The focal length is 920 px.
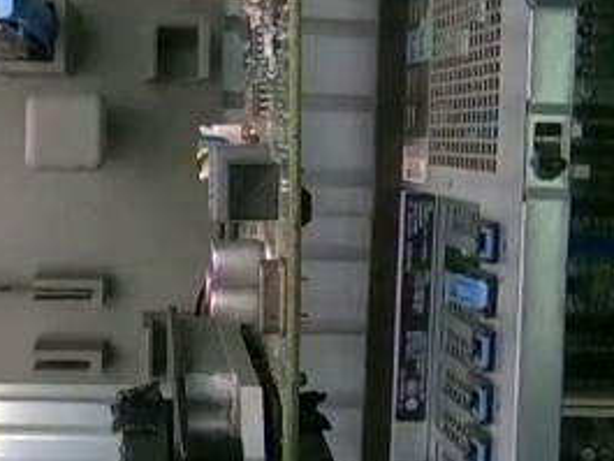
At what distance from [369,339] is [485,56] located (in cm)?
18.0

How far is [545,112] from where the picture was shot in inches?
13.00

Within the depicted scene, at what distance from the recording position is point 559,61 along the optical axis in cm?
32.9

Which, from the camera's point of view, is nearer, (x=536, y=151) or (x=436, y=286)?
(x=536, y=151)

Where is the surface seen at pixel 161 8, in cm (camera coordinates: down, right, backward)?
(-11.5, -7.5, -46.2)

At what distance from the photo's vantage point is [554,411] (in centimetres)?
34.2

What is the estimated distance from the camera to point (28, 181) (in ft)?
1.512

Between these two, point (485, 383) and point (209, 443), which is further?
point (485, 383)

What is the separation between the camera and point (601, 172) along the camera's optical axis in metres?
0.492

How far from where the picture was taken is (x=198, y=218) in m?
0.478

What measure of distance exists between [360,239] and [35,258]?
0.172 meters

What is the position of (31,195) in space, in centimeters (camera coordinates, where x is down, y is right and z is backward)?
(-1.8, -14.3, -46.2)

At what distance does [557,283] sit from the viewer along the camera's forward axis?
1.107 feet

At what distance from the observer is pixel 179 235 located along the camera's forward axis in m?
0.478

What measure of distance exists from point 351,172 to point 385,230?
36mm

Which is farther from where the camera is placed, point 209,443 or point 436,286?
point 436,286

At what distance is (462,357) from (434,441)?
65mm
